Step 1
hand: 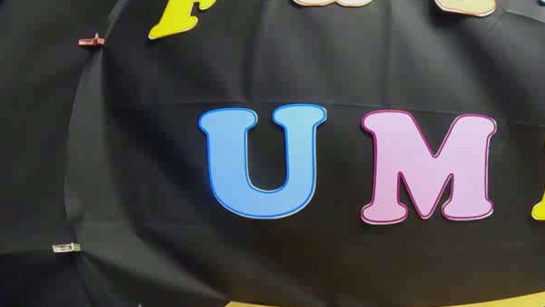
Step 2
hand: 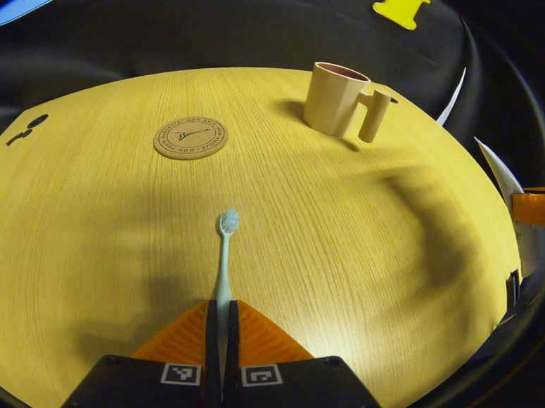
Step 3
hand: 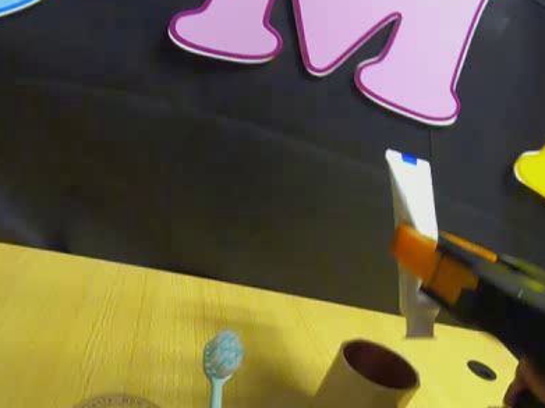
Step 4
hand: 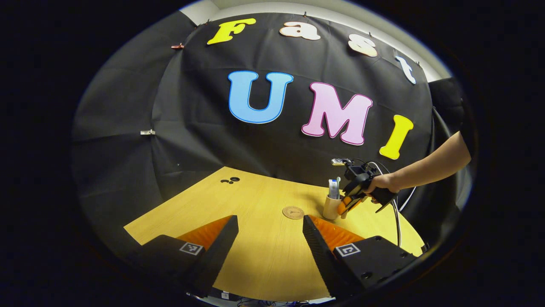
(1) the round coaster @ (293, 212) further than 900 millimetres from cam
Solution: no
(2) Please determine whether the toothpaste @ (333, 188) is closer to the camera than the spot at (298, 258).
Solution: no
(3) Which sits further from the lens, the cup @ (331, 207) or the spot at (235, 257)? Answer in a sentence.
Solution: Comparing the spot at (235, 257) with the cup @ (331, 207), the object at greater depth is the cup @ (331, 207).
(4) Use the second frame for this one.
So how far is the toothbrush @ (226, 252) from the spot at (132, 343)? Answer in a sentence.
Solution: The toothbrush @ (226, 252) and the spot at (132, 343) are 105 millimetres apart.
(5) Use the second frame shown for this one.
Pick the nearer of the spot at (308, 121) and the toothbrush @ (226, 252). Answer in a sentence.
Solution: Looking at the spot at (308, 121) and the toothbrush @ (226, 252), the camera sits closer to the toothbrush @ (226, 252).
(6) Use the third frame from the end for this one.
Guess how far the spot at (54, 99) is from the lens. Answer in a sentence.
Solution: The distance between the camera and the spot at (54, 99) comes out to 280 millimetres.
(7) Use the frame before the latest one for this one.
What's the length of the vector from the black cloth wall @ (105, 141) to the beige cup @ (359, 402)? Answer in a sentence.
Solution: The beige cup @ (359, 402) lies at a distance from the black cloth wall @ (105, 141) of about 406 millimetres.
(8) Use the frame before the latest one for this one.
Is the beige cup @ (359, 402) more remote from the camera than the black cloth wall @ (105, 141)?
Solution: no
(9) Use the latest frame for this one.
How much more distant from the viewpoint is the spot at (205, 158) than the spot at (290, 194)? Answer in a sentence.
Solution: The front-to-back separation from the spot at (290, 194) back to the spot at (205, 158) is 105 millimetres.
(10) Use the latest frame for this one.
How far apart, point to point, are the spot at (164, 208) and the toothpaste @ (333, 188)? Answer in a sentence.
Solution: A straight line from the spot at (164, 208) to the toothpaste @ (333, 188) would be 610 millimetres long.
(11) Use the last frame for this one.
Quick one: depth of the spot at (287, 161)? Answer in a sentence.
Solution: Looking through the camera, the spot at (287, 161) is about 743 millimetres away.
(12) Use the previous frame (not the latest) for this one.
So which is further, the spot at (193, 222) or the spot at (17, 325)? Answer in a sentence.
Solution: Comparing how far the spot at (193, 222) and the spot at (17, 325) are from the camera, the farther is the spot at (193, 222).
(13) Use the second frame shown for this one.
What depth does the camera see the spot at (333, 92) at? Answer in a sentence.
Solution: The picture puts the spot at (333, 92) at a depth of 230 millimetres.
